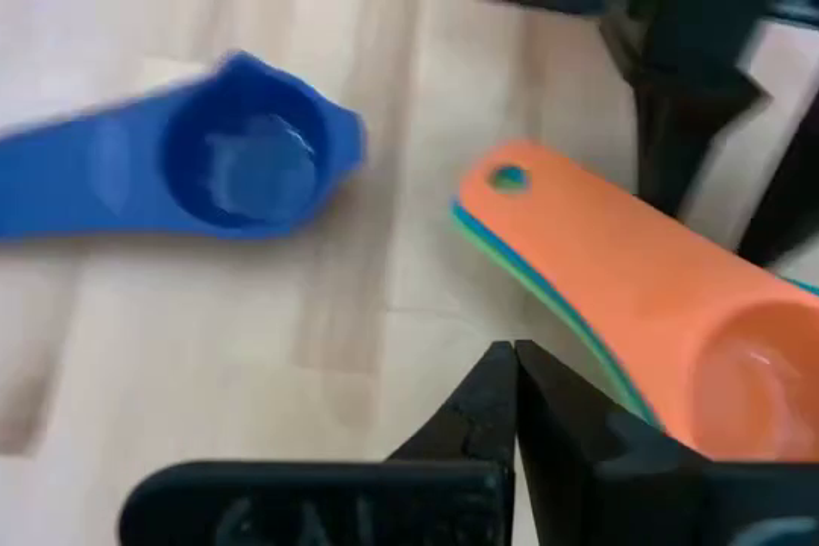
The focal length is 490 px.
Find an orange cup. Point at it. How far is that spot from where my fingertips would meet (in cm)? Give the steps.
Where the fingertips would meet: pixel (510, 362), depth ≈ 10.9 cm
Orange cup: pixel (760, 370), depth ≈ 13.9 cm
Forward = object depth - fingertip depth = 13.9 - 10.9 = 3.0 cm
Right of the fingertips ≈ 7.4 cm
Down from the fingertips ≈ 0.8 cm
Straight-line distance = √(forward² + right² + down²) = √(3.0² + 7.4² + 0.8²) = 8.0 cm
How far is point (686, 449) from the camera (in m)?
0.060
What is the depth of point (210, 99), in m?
0.147
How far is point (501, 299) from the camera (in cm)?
16.2
